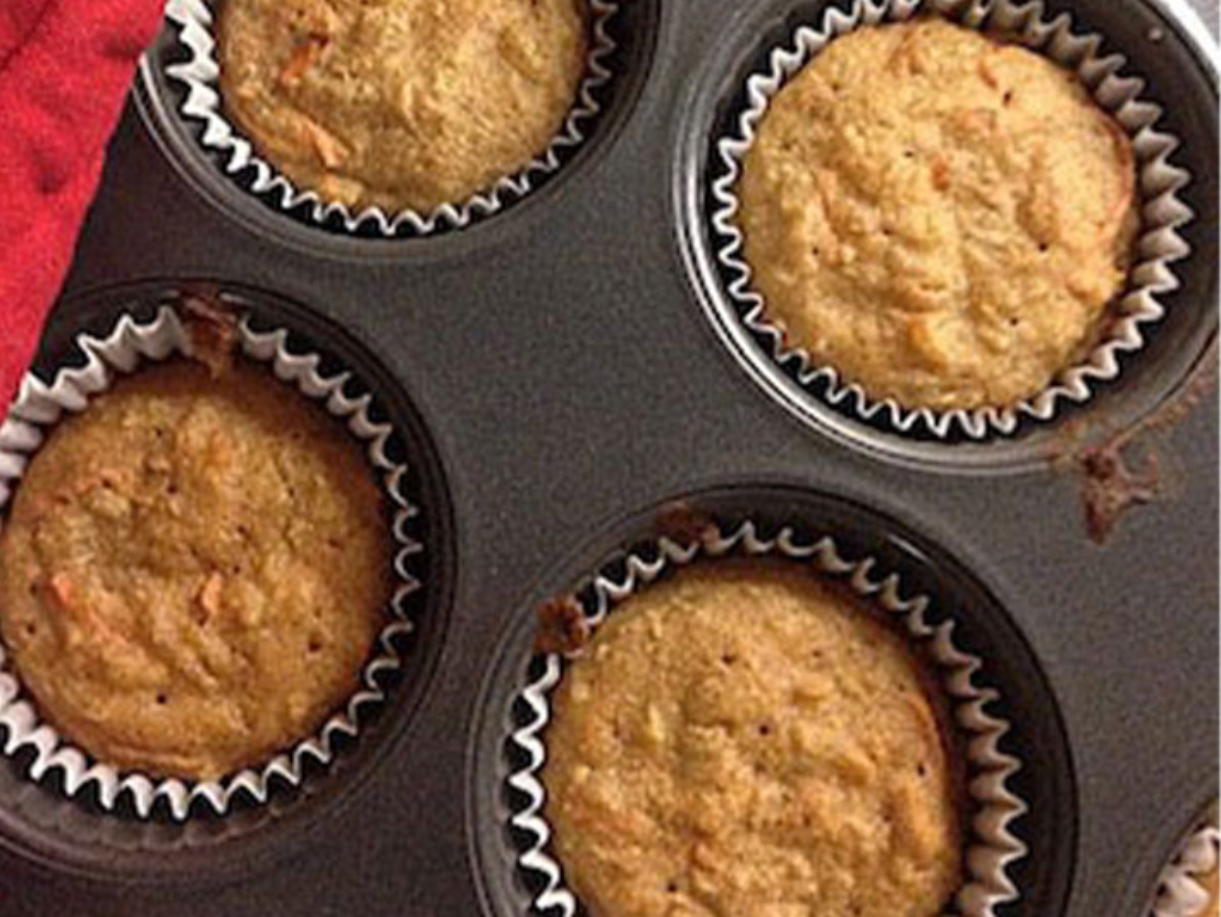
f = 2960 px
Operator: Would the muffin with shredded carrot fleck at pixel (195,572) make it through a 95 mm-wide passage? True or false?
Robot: true
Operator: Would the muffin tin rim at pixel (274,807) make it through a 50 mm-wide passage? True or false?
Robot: false
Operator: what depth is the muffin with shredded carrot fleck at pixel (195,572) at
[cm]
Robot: roughly 37.9 cm
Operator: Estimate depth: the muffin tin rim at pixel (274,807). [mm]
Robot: roughly 372 mm
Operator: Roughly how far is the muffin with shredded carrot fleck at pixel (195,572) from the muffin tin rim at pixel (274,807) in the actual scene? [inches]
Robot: roughly 1.2 in
